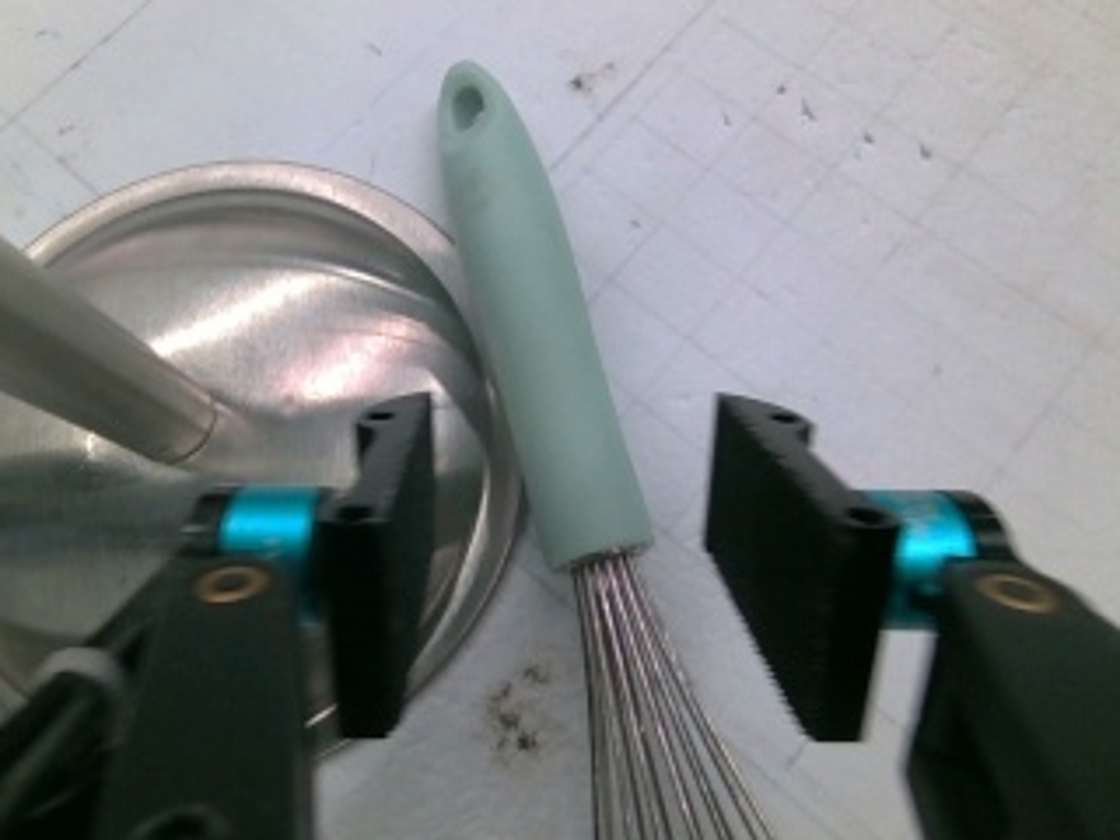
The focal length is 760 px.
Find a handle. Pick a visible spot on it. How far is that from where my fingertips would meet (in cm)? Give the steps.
Where the fingertips would meet: at (565, 470), depth ≈ 11.4 cm
Handle: at (586, 495), depth ≈ 15.1 cm
Forward = object depth − fingertip depth = 15.1 − 11.4 = 3.7 cm
Right of the fingertips ≈ 0.7 cm
Down from the fingertips ≈ 0.7 cm
Total distance = √(forward² + right² + down²) = √(3.7² + 0.7² + 0.7²) = 3.8 cm
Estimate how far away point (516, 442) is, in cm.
16.3
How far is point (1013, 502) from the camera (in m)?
0.163
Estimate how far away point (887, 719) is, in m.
0.153
